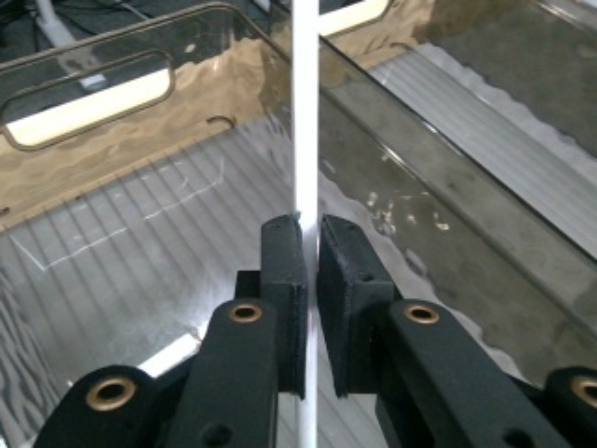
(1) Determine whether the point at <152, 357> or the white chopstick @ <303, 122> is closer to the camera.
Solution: the white chopstick @ <303, 122>
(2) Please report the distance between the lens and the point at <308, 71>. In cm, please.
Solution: roughly 10.5 cm
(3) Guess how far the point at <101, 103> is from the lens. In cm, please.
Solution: roughly 19.6 cm
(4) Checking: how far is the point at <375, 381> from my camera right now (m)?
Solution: roughly 0.078 m
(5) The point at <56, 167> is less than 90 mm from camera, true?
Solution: no
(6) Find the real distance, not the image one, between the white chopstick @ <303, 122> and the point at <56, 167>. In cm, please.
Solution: roughly 16.0 cm
